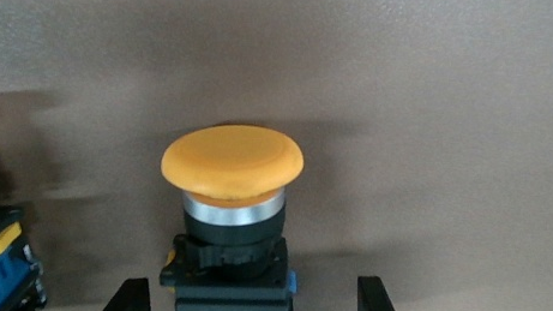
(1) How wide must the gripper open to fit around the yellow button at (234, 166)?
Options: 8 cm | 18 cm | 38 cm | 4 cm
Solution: 4 cm
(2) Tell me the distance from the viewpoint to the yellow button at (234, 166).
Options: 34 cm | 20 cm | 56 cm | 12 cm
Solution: 12 cm
